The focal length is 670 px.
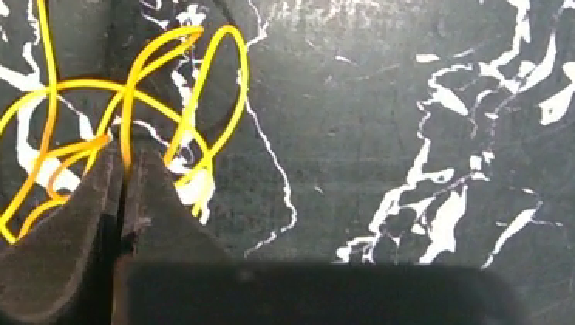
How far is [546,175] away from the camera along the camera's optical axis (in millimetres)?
237

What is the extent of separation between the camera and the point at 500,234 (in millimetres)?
247

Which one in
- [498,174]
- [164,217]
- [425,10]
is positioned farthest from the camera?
[498,174]

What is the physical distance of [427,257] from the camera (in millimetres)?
248

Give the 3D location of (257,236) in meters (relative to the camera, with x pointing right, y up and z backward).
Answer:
(-0.011, -0.025, -0.235)

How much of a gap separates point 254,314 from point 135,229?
0.210ft

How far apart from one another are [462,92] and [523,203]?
49 mm

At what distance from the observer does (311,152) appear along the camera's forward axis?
22.1 cm

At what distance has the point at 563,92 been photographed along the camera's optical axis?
222mm

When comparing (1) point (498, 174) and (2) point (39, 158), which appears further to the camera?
(1) point (498, 174)

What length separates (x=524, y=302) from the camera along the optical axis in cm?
26.4

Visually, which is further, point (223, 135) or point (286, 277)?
point (223, 135)

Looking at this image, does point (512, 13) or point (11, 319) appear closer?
point (11, 319)

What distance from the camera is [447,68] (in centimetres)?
21.3

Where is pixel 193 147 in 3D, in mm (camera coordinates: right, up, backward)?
(-30, 5, -214)

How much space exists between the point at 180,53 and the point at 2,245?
94 millimetres

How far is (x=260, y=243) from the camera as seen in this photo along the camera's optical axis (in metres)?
0.24

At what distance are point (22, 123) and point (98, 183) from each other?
101 millimetres

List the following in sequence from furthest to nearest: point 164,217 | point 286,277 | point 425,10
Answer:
point 425,10 > point 164,217 > point 286,277

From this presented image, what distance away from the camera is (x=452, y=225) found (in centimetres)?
24.2

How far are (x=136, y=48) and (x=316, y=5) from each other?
0.05 m

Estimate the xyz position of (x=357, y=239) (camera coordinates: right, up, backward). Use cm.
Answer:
(2.3, -2.5, -24.1)

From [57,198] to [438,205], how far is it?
126 mm
